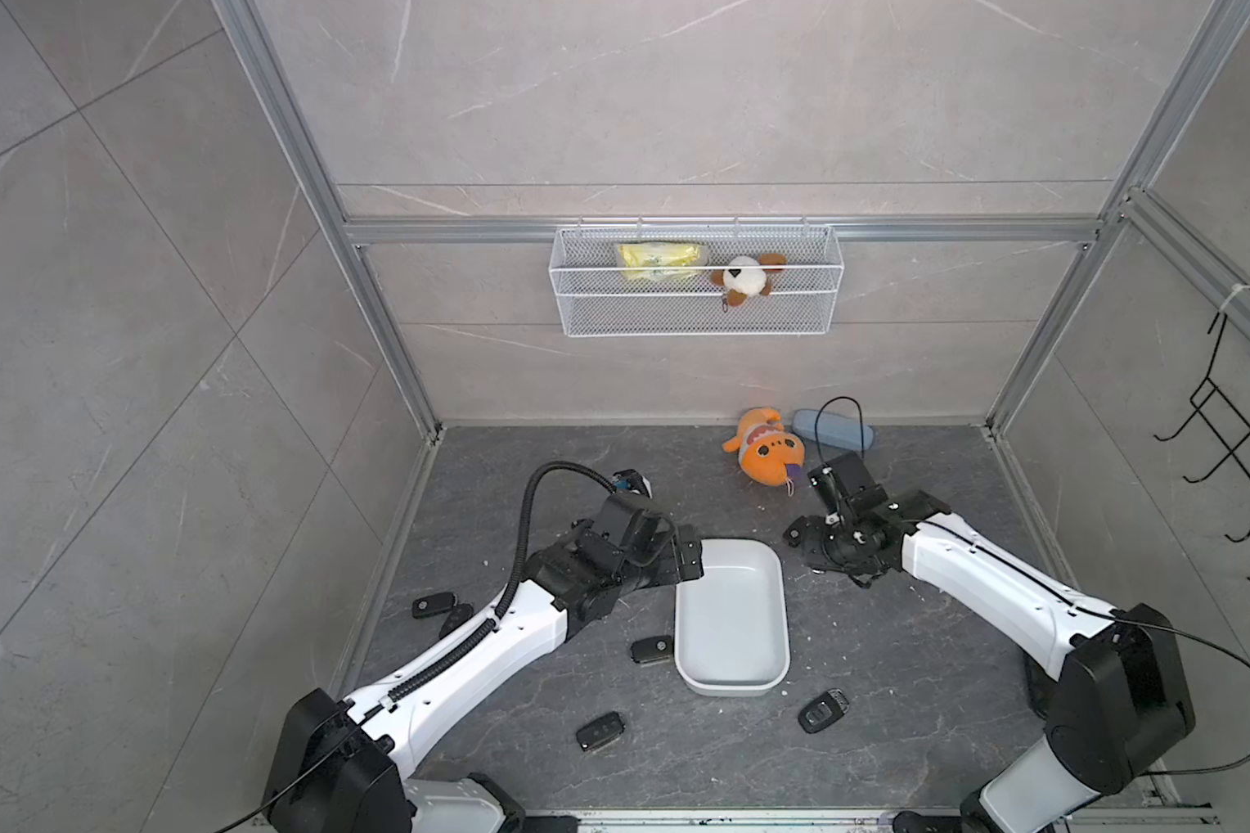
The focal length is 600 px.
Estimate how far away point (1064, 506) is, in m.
1.10
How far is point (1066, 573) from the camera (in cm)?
107.0
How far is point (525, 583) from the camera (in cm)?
55.2
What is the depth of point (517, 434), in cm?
122.5
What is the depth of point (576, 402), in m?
1.24
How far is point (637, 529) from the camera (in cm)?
61.8
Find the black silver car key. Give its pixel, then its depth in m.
(816, 715), 0.845 m
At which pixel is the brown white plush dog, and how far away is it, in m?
(737, 287), 0.874 m
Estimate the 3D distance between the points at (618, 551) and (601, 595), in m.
0.05
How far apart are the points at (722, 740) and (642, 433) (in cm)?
61.0
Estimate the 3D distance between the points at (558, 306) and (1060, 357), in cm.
90.6
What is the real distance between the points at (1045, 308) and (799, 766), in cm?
88.7
